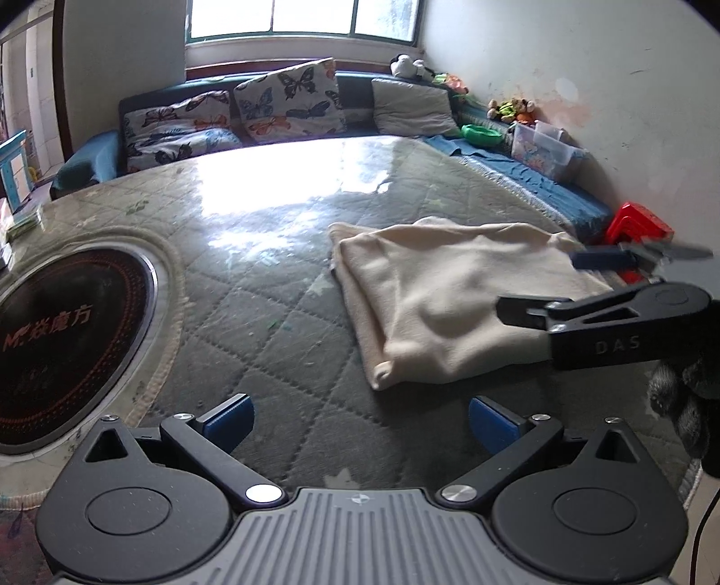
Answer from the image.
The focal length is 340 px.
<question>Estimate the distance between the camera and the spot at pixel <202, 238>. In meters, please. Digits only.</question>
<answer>0.275</answer>
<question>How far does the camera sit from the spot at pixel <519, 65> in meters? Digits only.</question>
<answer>1.611</answer>
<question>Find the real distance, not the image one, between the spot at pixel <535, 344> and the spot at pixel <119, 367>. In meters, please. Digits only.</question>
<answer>0.283</answer>
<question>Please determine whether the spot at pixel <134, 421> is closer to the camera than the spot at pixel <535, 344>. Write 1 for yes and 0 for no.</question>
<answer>1</answer>
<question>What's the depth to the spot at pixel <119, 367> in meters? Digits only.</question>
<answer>0.170</answer>
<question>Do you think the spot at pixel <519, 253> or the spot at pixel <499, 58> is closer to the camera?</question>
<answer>spot at pixel <519, 253></answer>
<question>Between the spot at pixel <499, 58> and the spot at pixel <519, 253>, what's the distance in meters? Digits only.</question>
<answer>2.458</answer>
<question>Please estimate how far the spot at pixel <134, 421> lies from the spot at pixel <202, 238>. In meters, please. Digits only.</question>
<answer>0.185</answer>
